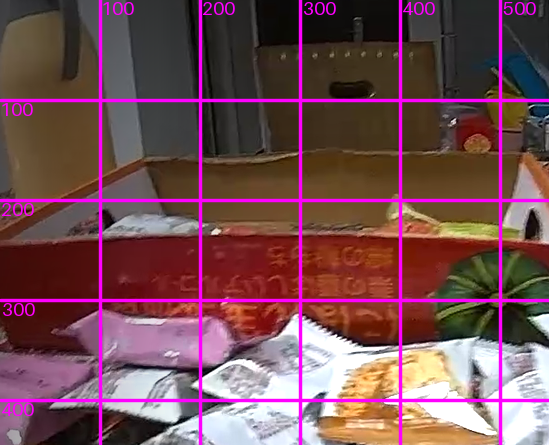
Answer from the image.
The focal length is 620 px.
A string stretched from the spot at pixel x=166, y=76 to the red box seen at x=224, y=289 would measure 3.22 m.
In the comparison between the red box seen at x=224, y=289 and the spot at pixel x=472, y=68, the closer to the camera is the red box seen at x=224, y=289.
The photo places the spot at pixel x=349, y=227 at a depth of 0.52 m.
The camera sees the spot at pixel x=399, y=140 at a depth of 1.33 m.
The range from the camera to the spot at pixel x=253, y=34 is 4.95 m.
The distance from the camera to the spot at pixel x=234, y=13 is 4.51 m.
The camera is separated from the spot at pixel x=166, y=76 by 3.35 m.
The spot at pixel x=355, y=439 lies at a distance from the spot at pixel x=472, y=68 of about 3.09 m.
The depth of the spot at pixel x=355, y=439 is 0.21 m.
